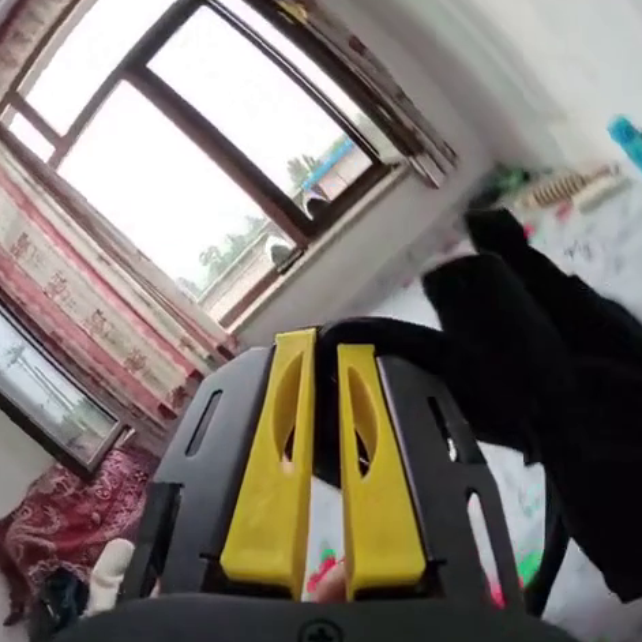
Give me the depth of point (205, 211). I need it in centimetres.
The distance from the camera to point (205, 211) is 194.1cm.
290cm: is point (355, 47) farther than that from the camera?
No.
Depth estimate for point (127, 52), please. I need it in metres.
Point (127, 52) has a depth from the camera of 1.631m.
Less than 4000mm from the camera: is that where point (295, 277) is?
Yes.
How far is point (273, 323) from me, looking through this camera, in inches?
The z-distance from the camera to point (273, 323) is 74.8in.
